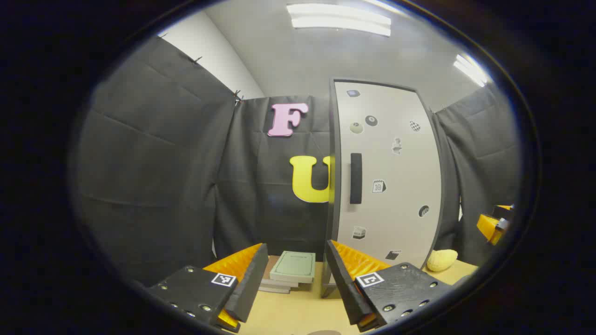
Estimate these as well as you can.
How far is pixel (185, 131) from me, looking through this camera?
684 mm

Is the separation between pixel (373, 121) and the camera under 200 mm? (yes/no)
no

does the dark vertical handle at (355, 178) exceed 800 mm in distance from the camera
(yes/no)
no

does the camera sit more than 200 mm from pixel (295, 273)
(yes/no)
yes

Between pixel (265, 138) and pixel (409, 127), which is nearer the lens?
pixel (409, 127)

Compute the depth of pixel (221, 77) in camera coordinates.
1204 mm

